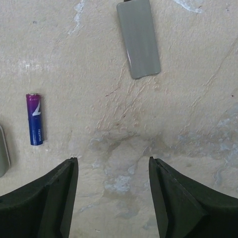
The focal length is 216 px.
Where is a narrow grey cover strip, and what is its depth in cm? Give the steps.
Position in the image: (139, 39)
Endpoints: (123, 40), (155, 35)
Size in the image = √((155 - 123)² + (40 - 35)²) = 32 px
Actual size ≈ 2.4 cm
Depth = focal length × actual size / size in the image = 216 × 2.4 / 32 = 16.2 cm
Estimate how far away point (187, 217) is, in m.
0.07
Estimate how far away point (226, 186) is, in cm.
19.6
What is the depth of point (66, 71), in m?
0.17
